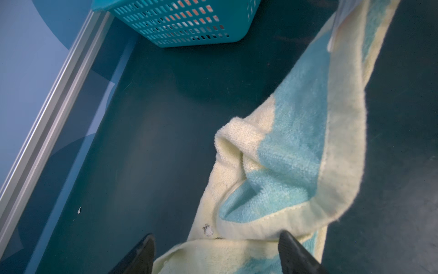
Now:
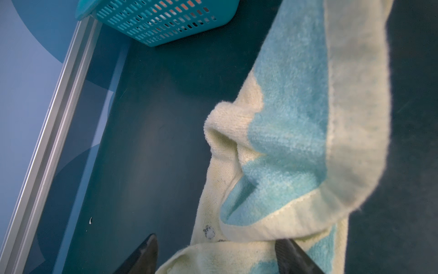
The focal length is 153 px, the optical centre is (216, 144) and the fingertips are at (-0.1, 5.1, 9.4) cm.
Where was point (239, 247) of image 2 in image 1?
[235, 244]
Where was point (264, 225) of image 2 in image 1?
[260, 224]
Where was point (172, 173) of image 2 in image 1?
[172, 171]
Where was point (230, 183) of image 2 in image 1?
[230, 187]
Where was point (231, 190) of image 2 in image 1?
[232, 193]
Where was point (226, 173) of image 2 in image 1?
[229, 178]
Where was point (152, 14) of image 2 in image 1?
[170, 21]
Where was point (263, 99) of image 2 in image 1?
[273, 125]
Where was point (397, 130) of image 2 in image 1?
[370, 155]
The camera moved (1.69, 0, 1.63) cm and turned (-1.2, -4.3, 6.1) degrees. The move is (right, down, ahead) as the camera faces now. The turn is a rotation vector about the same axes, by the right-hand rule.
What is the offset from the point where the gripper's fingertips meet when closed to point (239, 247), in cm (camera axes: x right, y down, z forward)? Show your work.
Match in image 1: (235, 244)
Lens distortion: small
With the camera's turn undone = (235, 244) rotated by (1.2, 4.3, -6.1) degrees = (257, 238)
Parallax in x = 257 - 239 = 18 px
Pixels from centre = 257 - 216 = 41 px
Depth = (focal length · move right - pixels from centre · move ahead) / parallax = (153 · 1.69 - 41 · 1.63) / 18 = (258.57 - 66.83) / 18 = 191.74 / 18 = 10.7 cm
Right of the camera ≈ 1.6 cm
Down from the camera ≈ 6.7 cm
Offset = (right, down, depth) - fingertips = (1.6, 6.7, 10.7) - (-0.1, 5.1, 9.4) = (1.7, 1.6, 1.3) cm
Is that point where the fingertips would close? no
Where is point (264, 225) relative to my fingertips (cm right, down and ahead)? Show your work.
Match in image 1: (260, 224)
Lens distortion: small
With the camera's turn undone = (260, 224) rotated by (1.2, 4.3, -6.1) degrees = (280, 216)
Parallax in x = 280 - 264 = 16 px
Pixels from centre = 280 - 216 = 64 px
Depth = (focal length · move right - pixels from centre · move ahead) / parallax = (153 · 1.69 - 64 · 1.63) / 16 = (258.57 - 104.32) / 16 = 154.25 / 16 = 9.6 cm
Right of the camera ≈ 3.0 cm
Down from the camera ≈ 4.7 cm
Offset = (right, down, depth) - fingertips = (3.0, 4.7, 9.6) - (-0.1, 5.1, 9.4) = (3.1, -0.4, 0.2) cm
Is that point where the fingertips would close? maybe
